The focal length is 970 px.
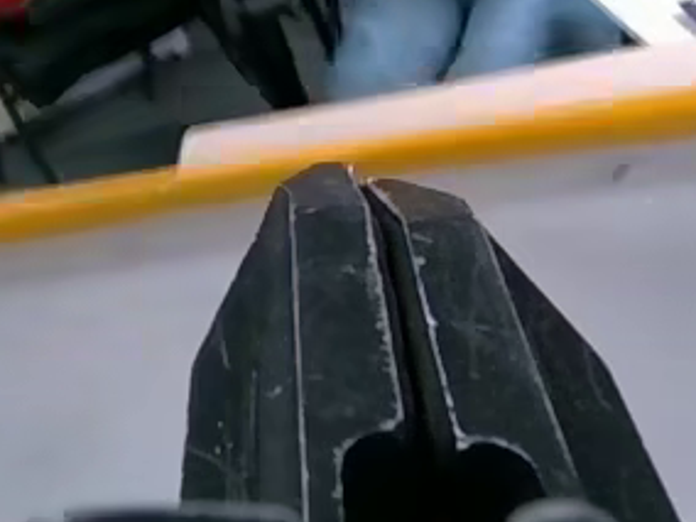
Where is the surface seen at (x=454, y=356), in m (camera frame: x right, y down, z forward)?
(0.007, 0.006, 0.068)

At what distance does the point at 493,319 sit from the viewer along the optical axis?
7.2 centimetres

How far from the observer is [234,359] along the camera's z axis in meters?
0.075

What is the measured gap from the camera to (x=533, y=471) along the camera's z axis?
0.065 metres

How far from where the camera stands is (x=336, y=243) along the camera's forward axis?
0.077m

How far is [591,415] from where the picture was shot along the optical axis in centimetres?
6.8

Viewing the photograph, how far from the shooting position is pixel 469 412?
65 mm

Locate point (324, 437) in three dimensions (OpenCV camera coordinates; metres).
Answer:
(-0.002, 0.011, 0.063)

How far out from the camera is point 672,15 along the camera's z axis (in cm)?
89.6

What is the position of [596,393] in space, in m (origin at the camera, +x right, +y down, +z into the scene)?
(0.017, 0.009, 0.070)

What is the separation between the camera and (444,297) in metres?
0.072

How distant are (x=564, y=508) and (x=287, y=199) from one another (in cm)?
3.7

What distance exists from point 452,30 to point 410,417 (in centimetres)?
127.5

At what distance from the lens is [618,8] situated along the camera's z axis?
0.932 meters
